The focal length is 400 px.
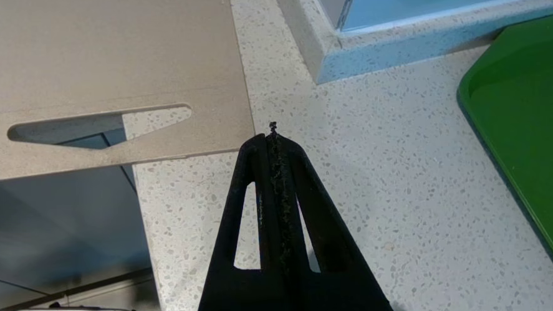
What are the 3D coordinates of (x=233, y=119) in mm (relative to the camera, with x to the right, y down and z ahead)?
(-37, -30, 338)

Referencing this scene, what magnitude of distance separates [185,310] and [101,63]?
8.81 inches

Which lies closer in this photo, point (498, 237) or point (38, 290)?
point (498, 237)

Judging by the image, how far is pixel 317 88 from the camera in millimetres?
362

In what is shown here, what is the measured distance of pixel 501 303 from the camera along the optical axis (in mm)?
297

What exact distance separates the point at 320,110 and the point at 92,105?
195 millimetres

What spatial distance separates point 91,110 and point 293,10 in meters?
0.197

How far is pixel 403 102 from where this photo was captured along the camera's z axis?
1.198 feet

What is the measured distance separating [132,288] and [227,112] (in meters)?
0.947

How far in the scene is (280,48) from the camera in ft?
1.230

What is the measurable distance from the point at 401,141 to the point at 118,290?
1.009 metres

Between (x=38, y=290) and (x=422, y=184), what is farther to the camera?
(x=38, y=290)

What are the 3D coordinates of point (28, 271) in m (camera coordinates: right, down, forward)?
(-0.484, 0.227, 0.733)

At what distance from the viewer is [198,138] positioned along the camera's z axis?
12.86 inches

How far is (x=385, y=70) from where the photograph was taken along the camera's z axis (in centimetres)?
37.8

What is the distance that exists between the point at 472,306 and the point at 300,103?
19.9 centimetres

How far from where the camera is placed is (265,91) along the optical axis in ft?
1.163

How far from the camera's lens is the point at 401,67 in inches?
14.99

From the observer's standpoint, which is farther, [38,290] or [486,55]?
[38,290]

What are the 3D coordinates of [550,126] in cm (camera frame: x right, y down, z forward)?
(23.3, -2.4, 37.1)

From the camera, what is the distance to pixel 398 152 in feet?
1.128
